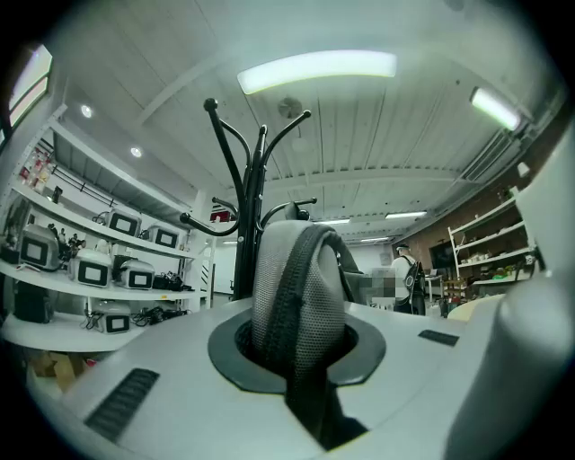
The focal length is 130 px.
Find the depth of the spot at (272, 203). I need it in feet.
10.1 feet

From the viewpoint of this shot, is the spot at (187, 246) under 3 feet away?
No

Distance between the spot at (167, 238) and the spot at (403, 167) please
I need it in feet.
11.3 feet

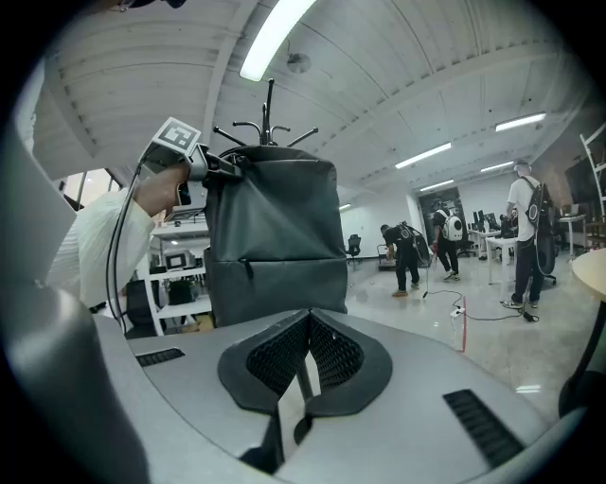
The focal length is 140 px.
Find the depth of the spot at (305, 123). I need it in feet.
5.7 feet

From the viewpoint of this shot, is the spot at (328, 122) under 3 feet away?
No

Distance between the spot at (387, 300) and the spot at (420, 328) please
I need it in feet.
3.0 feet

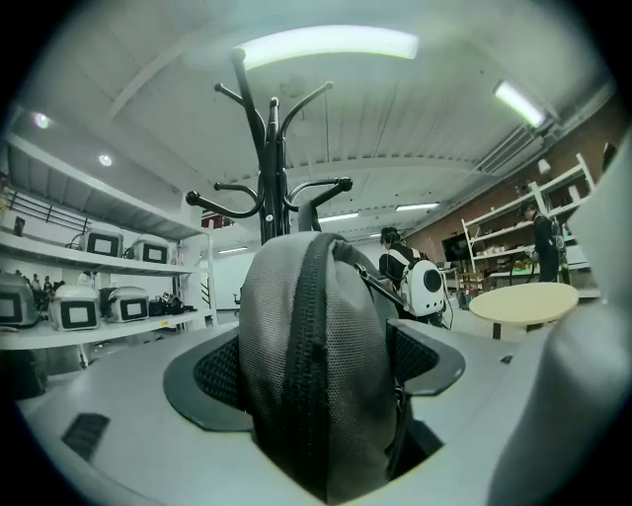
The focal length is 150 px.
Find the depth of the spot at (408, 208). I need it in feet.
10.0 feet

From the viewpoint of this shot, is the spot at (246, 249) under 8.4 feet away?
No

Distance between the spot at (423, 139) and the spot at (263, 170) please
I need it in feet.
8.4 feet

